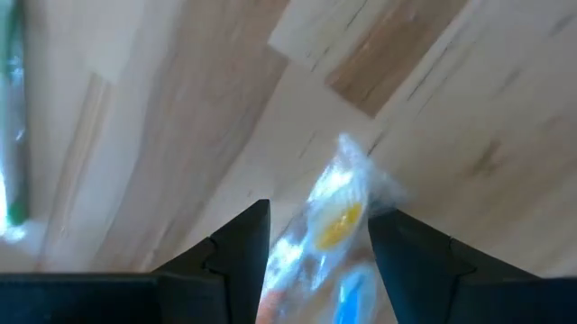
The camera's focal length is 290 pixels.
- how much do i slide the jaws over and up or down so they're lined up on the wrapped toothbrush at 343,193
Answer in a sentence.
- I'd say 0.011 meters right and 0.005 meters up.
